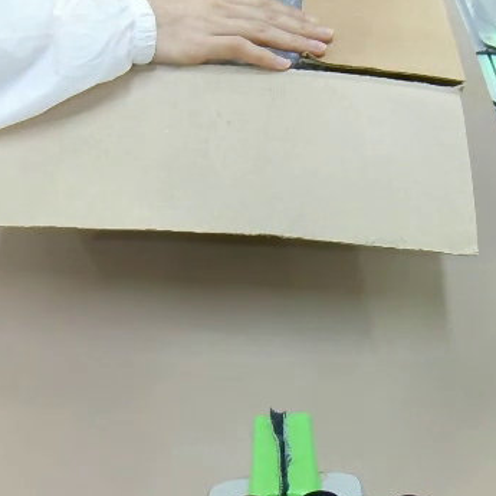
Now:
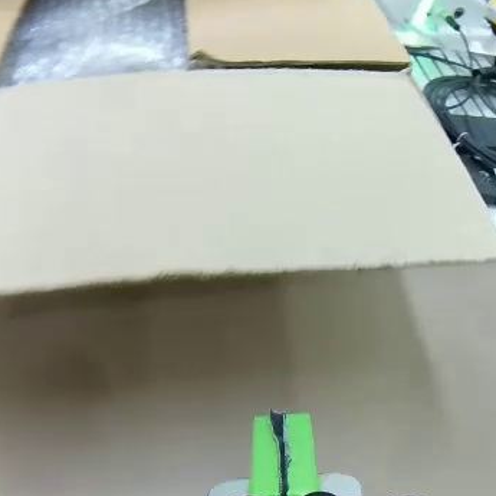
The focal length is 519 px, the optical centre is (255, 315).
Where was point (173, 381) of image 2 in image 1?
[256, 286]
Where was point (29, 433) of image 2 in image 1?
[147, 306]
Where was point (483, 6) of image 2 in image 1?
out of view
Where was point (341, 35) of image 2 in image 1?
[416, 50]
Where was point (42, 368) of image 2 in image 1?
[163, 263]
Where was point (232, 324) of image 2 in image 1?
[305, 253]
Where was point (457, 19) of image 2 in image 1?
out of view
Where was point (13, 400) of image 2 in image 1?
[138, 282]
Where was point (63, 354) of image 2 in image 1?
[180, 255]
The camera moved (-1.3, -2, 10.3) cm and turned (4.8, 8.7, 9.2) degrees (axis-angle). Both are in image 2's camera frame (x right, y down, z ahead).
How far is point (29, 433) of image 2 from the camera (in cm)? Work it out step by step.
In image 1: (147, 306)
Lens distortion: too large to triangulate
Estimated depth ≈ 24.2 cm
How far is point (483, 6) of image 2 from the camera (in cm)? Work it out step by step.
In image 1: out of view, so can't triangulate
Estimated depth ≈ 69.0 cm
